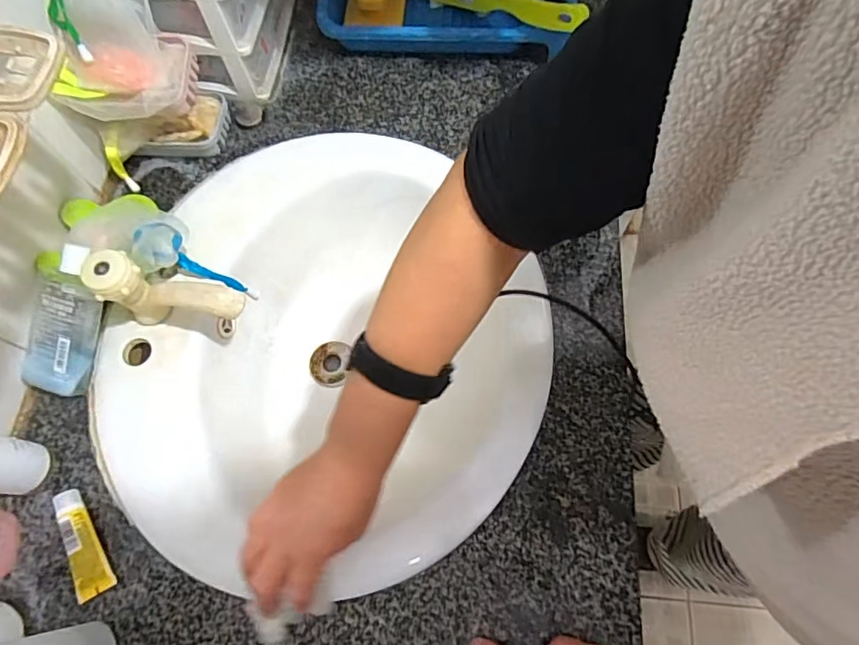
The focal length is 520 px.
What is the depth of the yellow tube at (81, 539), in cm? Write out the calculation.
Endpoints: (63, 491), (98, 595)
Actual span ≈ 9.8 cm
Span in the image = √((98 − 63)² + (595 − 491)²) = 110 px
Distance from the camera = focal length × actual span / span in the image = 520 × 9.8 / 110 = 46.3 cm
